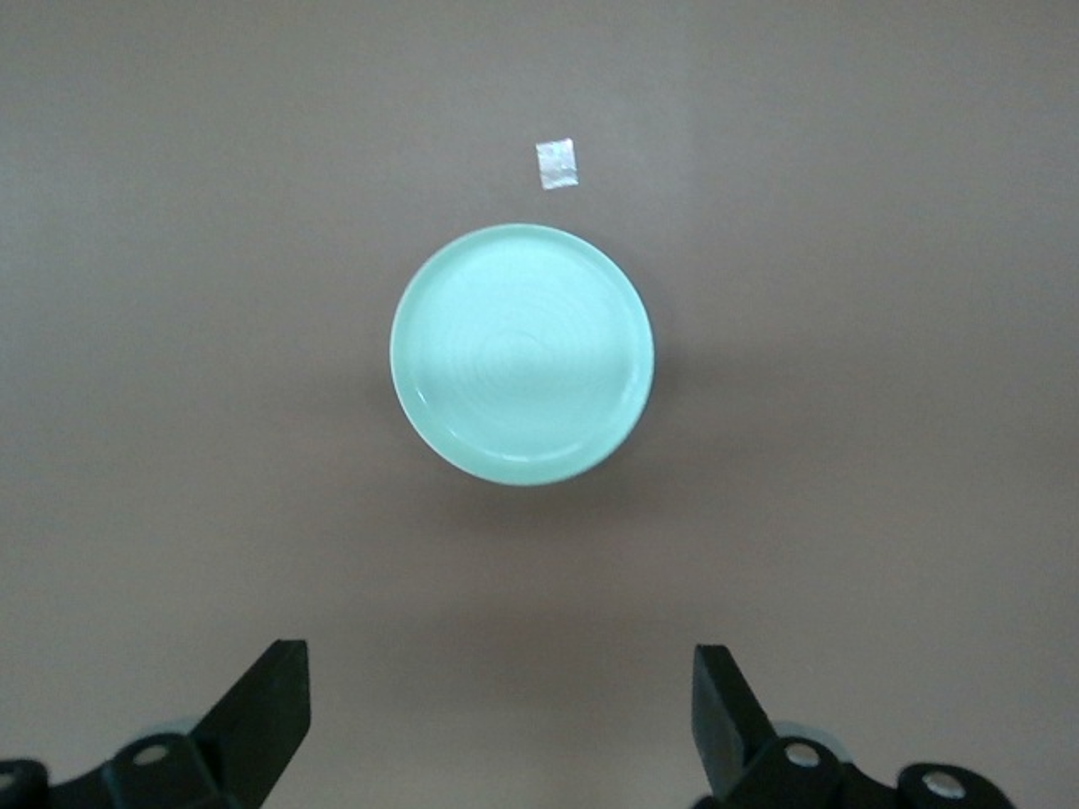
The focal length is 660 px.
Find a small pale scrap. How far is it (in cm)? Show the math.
Position in the image: (557, 159)
Opposite edges: (553, 142), (561, 187)
Size in the image = sqrt((561 - 553)^2 + (187 - 142)^2) = 46 px
Actual size ≈ 3.0 cm
Distance from the camera = focal length * actual size / size in the image = 660 * 3.0 / 46 = 43.0 cm
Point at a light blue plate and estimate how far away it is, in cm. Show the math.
Position in the image: (523, 354)
Opposite edges: (391, 354), (653, 354)
Size in the image = 653 - 391 = 262 px
Actual size ≈ 18.5 cm
Distance from the camera = focal length * actual size / size in the image = 660 * 18.5 / 262 = 46.6 cm
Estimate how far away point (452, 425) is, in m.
0.485
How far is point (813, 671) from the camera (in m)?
0.531
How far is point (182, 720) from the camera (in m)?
0.553
